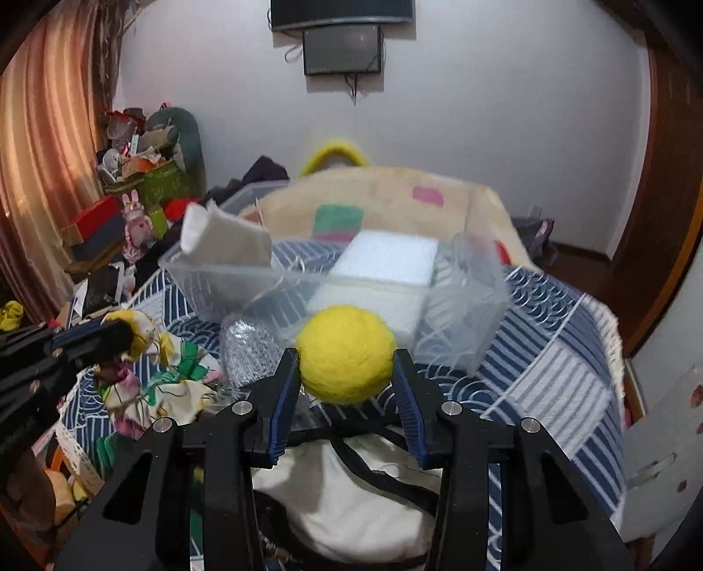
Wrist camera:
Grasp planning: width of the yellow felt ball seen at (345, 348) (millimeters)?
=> 40
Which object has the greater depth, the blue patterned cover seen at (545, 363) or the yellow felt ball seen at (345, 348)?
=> blue patterned cover
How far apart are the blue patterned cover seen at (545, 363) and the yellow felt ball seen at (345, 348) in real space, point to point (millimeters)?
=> 160
